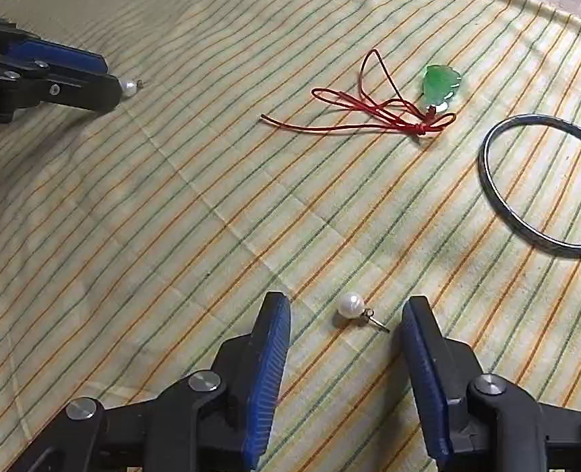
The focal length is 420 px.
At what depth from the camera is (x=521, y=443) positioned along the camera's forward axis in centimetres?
5.7

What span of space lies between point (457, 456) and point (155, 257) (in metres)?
0.12

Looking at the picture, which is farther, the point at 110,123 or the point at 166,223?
the point at 110,123

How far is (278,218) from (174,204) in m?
0.04

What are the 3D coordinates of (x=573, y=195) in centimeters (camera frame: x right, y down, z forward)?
(11.0, -1.4, 13.5)

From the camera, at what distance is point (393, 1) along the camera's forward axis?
20.5 centimetres

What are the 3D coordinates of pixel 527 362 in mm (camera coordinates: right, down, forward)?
(73, 42, 112)

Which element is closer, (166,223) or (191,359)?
(191,359)

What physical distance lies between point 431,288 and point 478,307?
0.056 ft

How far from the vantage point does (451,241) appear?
0.14 m

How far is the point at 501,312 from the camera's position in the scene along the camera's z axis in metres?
0.12

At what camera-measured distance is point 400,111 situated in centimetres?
16.6

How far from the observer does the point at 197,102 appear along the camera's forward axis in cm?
18.5

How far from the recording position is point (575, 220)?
130 mm

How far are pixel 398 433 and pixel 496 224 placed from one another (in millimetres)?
80

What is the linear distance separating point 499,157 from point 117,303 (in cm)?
15.8

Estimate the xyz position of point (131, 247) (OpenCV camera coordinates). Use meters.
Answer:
(-0.062, 0.006, 0.154)

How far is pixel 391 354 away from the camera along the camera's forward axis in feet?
0.40

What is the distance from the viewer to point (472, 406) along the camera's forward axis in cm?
7.1

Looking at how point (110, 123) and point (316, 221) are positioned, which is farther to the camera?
point (110, 123)

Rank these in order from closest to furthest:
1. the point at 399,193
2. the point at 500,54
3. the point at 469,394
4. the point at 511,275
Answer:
the point at 469,394 < the point at 511,275 < the point at 399,193 < the point at 500,54

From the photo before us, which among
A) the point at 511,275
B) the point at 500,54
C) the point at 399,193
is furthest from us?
the point at 500,54

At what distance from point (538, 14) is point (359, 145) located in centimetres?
15.2
